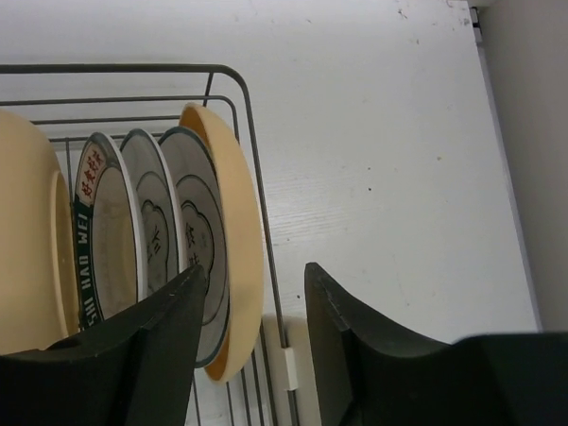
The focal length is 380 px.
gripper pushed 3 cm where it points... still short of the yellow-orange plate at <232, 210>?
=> yep
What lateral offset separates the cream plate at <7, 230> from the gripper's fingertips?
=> From here, 11.8 cm left.
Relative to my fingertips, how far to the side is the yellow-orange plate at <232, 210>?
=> 1.2 cm left.
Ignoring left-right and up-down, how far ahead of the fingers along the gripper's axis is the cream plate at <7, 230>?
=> About 2.9 cm along the axis.
